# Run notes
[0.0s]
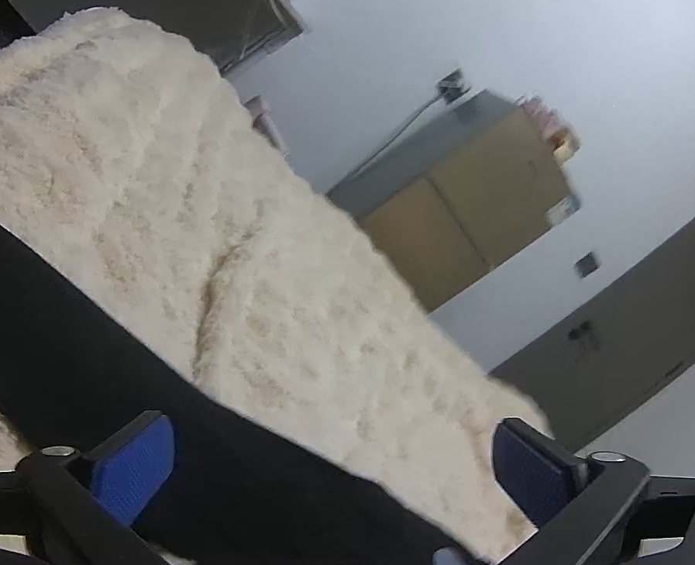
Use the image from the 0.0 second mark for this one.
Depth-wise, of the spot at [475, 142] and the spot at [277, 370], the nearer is the spot at [277, 370].
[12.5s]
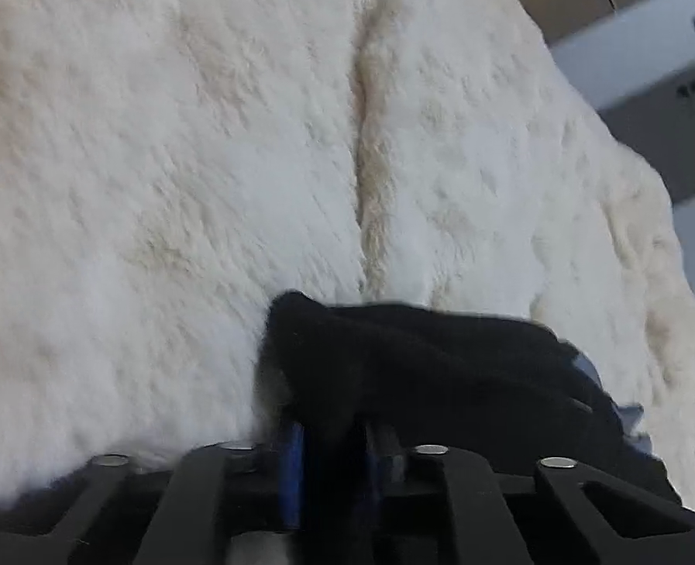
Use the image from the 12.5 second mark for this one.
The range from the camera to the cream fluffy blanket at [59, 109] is 0.4 ft.
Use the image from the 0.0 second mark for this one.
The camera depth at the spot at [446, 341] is 3.8 ft.
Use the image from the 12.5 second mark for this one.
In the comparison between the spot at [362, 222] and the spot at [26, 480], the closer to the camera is the spot at [26, 480].
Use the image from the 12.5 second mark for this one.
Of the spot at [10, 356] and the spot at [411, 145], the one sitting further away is the spot at [411, 145].
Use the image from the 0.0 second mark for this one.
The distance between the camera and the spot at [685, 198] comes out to 7.0 ft.
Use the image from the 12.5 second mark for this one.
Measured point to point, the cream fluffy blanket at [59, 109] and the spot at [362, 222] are 0.4 ft apart.
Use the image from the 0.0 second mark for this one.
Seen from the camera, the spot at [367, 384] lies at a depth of 2.1 ft.
